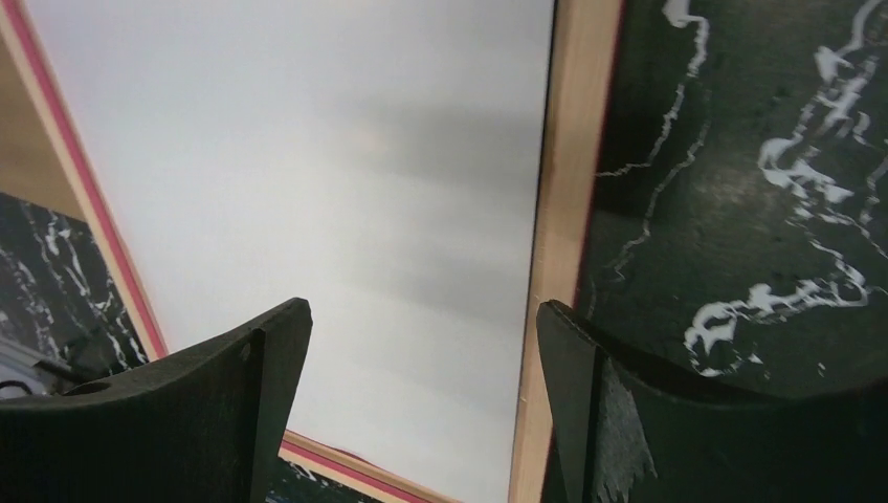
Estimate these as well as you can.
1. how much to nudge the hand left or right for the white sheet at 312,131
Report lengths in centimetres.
5.6 cm left
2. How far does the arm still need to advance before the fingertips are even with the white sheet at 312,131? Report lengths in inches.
4.3 in
